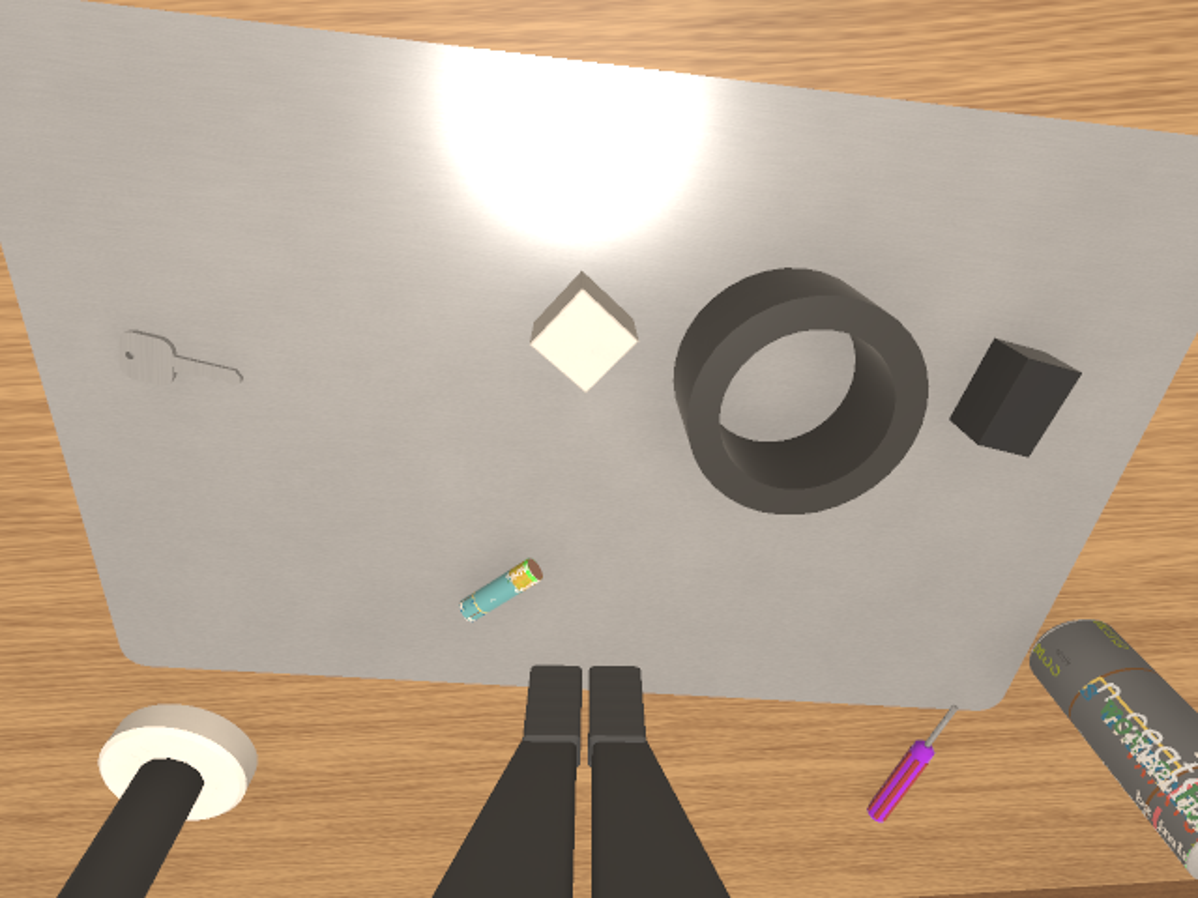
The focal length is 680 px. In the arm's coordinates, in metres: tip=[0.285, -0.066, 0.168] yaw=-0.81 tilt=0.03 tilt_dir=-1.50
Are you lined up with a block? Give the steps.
Block: at (583, 332)
Where the gripper would land: (581, 343)
Gap right in the image ≈ 0.001 m
Gap up in the image ≈ 0.004 m
Image right, in the arm's axes = (cos(yaw), sin(yaw)) = (cos(-0.81), sin(-0.81)) = (0.689, -0.724)
Image up, in the arm's axes = (-sin(yaw), cos(yaw)) = (0.724, 0.689)
Move = gap right × image right + gap up × image up = 0.001 × (0.689, -0.724) + 0.004 × (0.724, 0.689) = (0.004, 0.002) m
Target = tip + move = (0.285, -0.066) + (0.004, 0.002) = (0.289, -0.064) m
Length of the move = √(0.004² + 0.002²) = 0.004 m
Lined up (within 0.02 m)? 0.004 < 0.02, so yes
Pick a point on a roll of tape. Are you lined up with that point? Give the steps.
Roll of tape: at (833, 444)
Where the gripper would land: (581, 343)
Gap right in the image ≈ 0.124 m
Gap up in the image ≈ -0.054 m
Image right, in the arm's axes = (cos(yaw), sin(yaw)) = (cos(-0.81), sin(-0.81)) = (0.689, -0.724)
Image up, in the arm's axes = (-sin(yaw), cos(yaw)) = (0.724, 0.689)
Move = gap right × image right + gap up × image up = 0.124 × (0.689, -0.724) + (-0.054) × (0.724, 0.689) = (0.046, -0.127) m
Target = tip + move = (0.285, -0.066) + (0.046, -0.127) = (0.331, -0.193) m
Length of the move = √(0.046² + (-0.127)²) = 0.135 m
Lined up (within 0.02 m)? 0.135 ≥ 0.02, so no
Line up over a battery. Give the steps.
Battery: at (500, 590)
Where the gripper would land: (581, 343)
Gap right in the image ≈ -0.042 m
Gap up in the image ≈ -0.152 m
Image right, in the arm's axes = (cos(yaw), sin(yaw)) = (cos(-0.81), sin(-0.81)) = (0.689, -0.724)
Image up, in the arm's axes = (-sin(yaw), cos(yaw)) = (0.724, 0.689)
Move = gap right × image right + gap up × image up = -0.042 × (0.689, -0.724) + (-0.152) × (0.724, 0.689) = (-0.139, -0.074) m
Target = tip + move = (0.285, -0.066) + (-0.139, -0.074) = (0.146, -0.140) m
Length of the move = √((-0.139)² + (-0.074)²) = 0.157 m
Lined up already (within 0.02 m)? 0.157 ≥ 0.02, so no
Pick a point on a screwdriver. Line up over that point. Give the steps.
Screwdriver: at (905, 773)
Where the gripper would land: (581, 343)
Gap right in the image ≈ 0.225 m
Gap up in the image ≈ -0.312 m
Image right, in the arm's axes = (cos(yaw), sin(yaw)) = (cos(-0.81), sin(-0.81)) = (0.689, -0.724)
Image up, in the arm's axes = (-sin(yaw), cos(yaw)) = (0.724, 0.689)
Move = gap right × image right + gap up × image up = 0.225 × (0.689, -0.724) + (-0.312) × (0.724, 0.689) = (-0.071, -0.378) m
Target = tip + move = (0.285, -0.066) + (-0.071, -0.378) = (0.214, -0.444) m
Length of the move = √((-0.071)² + (-0.378)²) = 0.385 m
Lined up already (within 0.02 m)? 0.385 ≥ 0.02, so no
